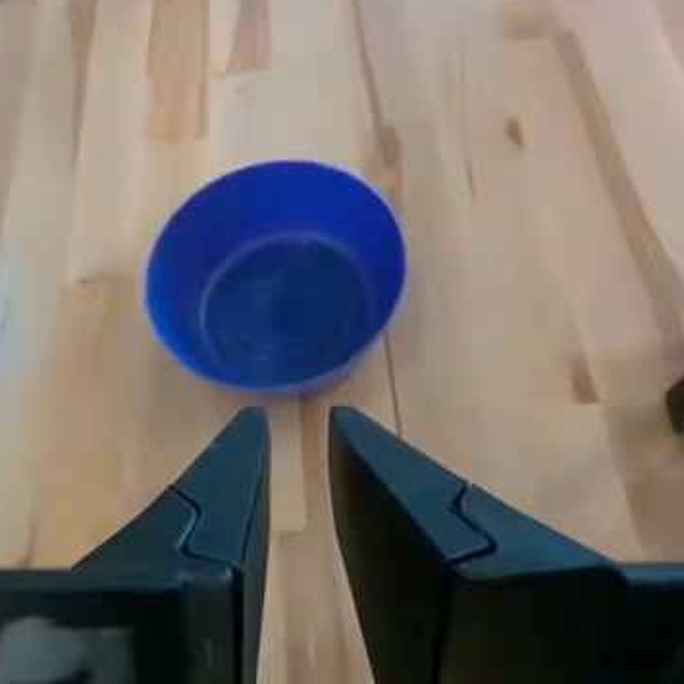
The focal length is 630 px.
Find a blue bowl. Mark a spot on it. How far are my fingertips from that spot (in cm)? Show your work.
Where the fingertips would meet: at (312, 441), depth ≈ 10.9 cm
Blue bowl: at (276, 278), depth ≈ 33.0 cm
Ahead = object depth - fingertip depth = 33.0 - 10.9 = 22.1 cm
Right of the fingertips ≈ 0.2 cm
Down from the fingertips ≈ -4.8 cm
Total distance = √(ahead² + right² + down²) = √(22.1² + 0.2² + (-4.8)²) = 22.6 cm
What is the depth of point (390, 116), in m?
0.361
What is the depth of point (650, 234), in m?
0.298
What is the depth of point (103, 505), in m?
0.298
